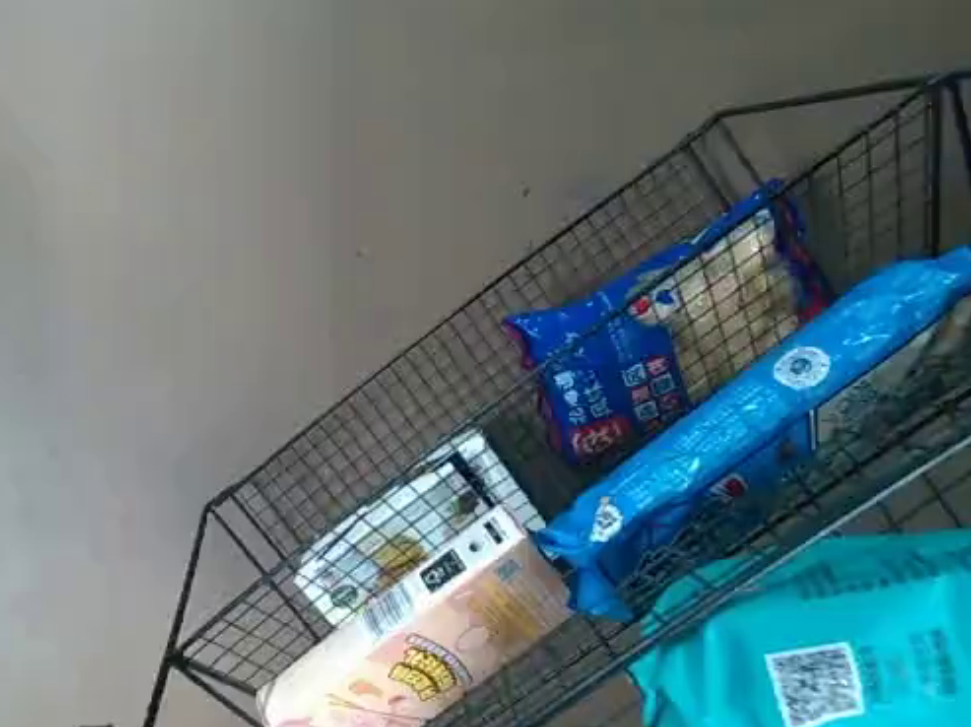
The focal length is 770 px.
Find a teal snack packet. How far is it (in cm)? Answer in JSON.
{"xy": [871, 651], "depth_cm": 14.4}
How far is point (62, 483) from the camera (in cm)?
56.5
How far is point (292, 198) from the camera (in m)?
0.523
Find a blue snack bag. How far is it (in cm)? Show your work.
Position in the image: (889, 308)
Edge pixels: (577, 581), (927, 260)
Size in pixels = √((927 - 577)² + (581 - 260)²) = 475 px
Real size ≈ 20.6 cm
Depth = focal length × real size / size in pixels = 770 × 20.6 / 475 = 33.4 cm
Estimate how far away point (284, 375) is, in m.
0.544
